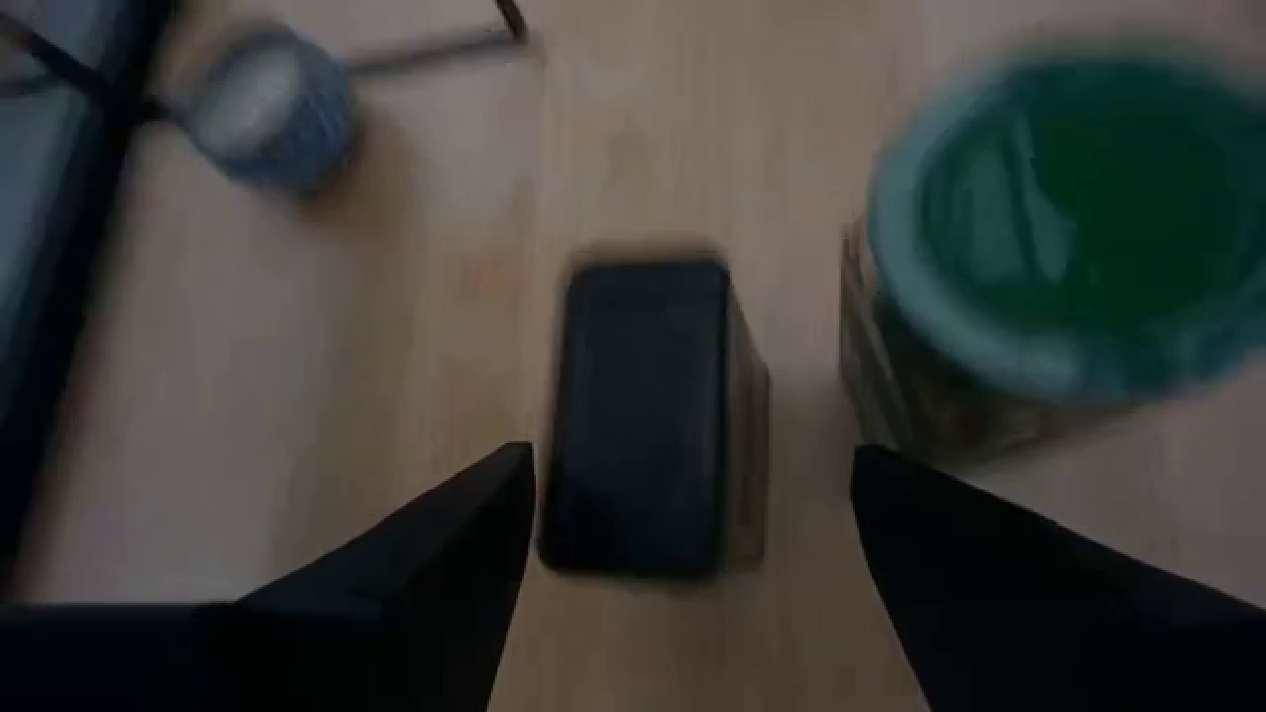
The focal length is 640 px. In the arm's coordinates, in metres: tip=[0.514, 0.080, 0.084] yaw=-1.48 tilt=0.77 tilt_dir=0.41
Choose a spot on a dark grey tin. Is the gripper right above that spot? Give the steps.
Dark grey tin: pixel (643, 414)
Spot straight below the gripper: (696, 473)
Offset right in the picture ≈ -0.004 m
Offset up in the picture ≈ 0.006 m
Picture right, in the arm's axes = (cos(yaw), sin(yaw)) = (cos(-1.48), sin(-1.48)) = (0.091, -0.996)
Picture up, in the arm's axes = (-sin(yaw), cos(yaw)) = (0.996, 0.091)
Move = offset right × picture right + offset up × picture up = -0.004 × (0.091, -0.996) + 0.006 × (0.996, 0.091) = (0.006, 0.005) m
Goal = tip + move = (0.514, 0.080) + (0.006, 0.005) = (0.520, 0.085) m
Distance to move = √(0.006² + 0.005²) = 0.008 m
Lined up (within 0.02 m)? 0.008 < 0.02, so yes
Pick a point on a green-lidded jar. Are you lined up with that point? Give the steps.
Green-lidded jar: pixel (1047, 218)
Spot straight below the gripper: (696, 473)
Offset right in the picture ≈ 0.049 m
Offset up in the picture ≈ 0.019 m
Picture right, in the arm's axes = (cos(yaw), sin(yaw)) = (cos(-1.48), sin(-1.48)) = (0.091, -0.996)
Picture up, in the arm's axes = (-sin(yaw), cos(yaw)) = (0.996, 0.091)
Move = offset right × picture right + offset up × picture up = 0.049 × (0.091, -0.996) + 0.019 × (0.996, 0.091) = (0.023, -0.047) m
Goal = tip + move = (0.514, 0.080) + (0.023, -0.047) = (0.537, 0.033) m
Distance to move = √(0.023² + (-0.047)²) = 0.052 m
Lined up (within 0.02 m)? 0.052 ≥ 0.02, so no
